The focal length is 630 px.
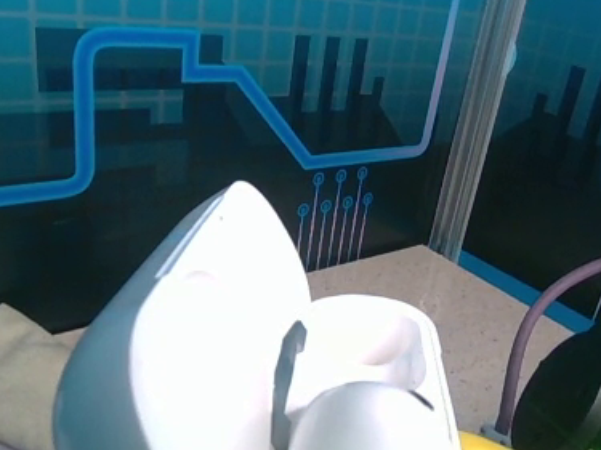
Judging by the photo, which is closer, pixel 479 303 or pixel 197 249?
pixel 197 249

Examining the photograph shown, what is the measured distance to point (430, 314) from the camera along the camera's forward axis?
0.749 metres

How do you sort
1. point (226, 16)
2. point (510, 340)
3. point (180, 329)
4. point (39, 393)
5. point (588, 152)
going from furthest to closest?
1. point (588, 152)
2. point (510, 340)
3. point (226, 16)
4. point (39, 393)
5. point (180, 329)

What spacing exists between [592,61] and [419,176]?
0.271 m

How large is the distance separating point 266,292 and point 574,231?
809mm

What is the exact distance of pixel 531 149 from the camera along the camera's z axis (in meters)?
0.838

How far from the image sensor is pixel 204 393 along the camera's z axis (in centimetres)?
6.5

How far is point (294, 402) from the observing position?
0.078 meters

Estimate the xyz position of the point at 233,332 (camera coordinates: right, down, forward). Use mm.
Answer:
(-8, 13, 75)

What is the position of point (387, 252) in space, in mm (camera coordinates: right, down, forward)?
(129, 41, 916)

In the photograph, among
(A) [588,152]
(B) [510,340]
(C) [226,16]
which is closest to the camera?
(C) [226,16]

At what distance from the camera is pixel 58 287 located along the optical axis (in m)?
0.621

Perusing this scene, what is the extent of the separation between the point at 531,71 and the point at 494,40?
6.5 cm

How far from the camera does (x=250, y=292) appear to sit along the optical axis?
3.23 inches

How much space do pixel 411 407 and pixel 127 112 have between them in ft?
1.868

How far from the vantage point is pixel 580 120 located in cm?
77.6

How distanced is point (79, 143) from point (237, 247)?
53.8cm

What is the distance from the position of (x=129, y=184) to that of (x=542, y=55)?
54.9cm

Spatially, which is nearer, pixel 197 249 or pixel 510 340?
pixel 197 249

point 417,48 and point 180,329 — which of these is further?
point 417,48

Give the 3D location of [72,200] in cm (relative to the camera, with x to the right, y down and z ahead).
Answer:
(-21.0, -2.2, 59.7)

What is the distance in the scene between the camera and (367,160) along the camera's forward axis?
2.674 ft

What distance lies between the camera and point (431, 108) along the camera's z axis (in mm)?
851
